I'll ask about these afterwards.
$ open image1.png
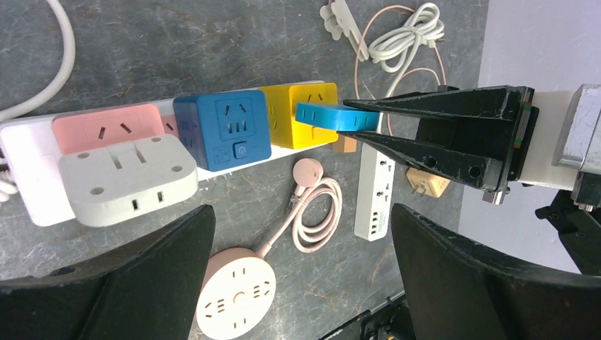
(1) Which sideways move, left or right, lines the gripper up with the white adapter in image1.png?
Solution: left
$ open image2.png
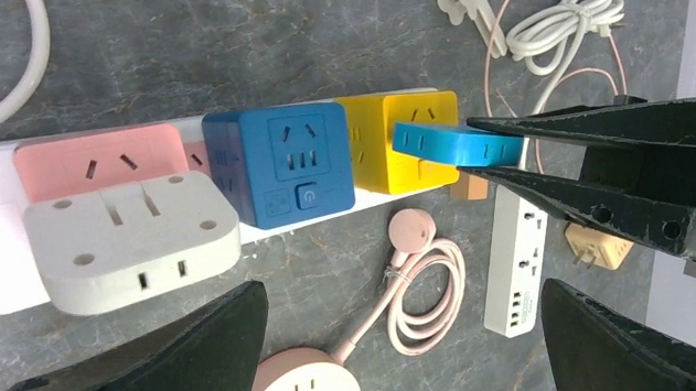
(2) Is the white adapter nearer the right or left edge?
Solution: left
